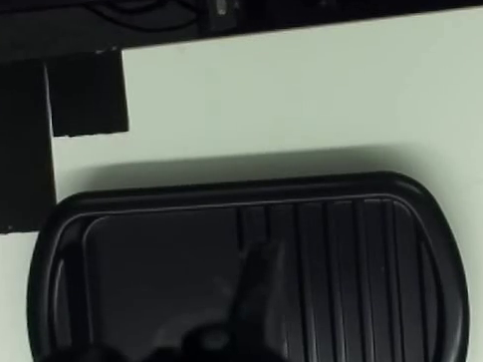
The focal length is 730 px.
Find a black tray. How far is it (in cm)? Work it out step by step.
Location: (139, 249)
Opposite edges: (40, 235), (467, 311)
Size in pixels = sqrt((467 - 40)^2 + (311 - 235)^2) = 434 px
Real size ≈ 25.7 cm
Distance from the camera = focal length * real size / size in pixels = 730 * 25.7 / 434 = 43.2 cm
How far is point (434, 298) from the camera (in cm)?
43.1
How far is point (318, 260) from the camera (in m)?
0.441
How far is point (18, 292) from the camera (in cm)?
46.9
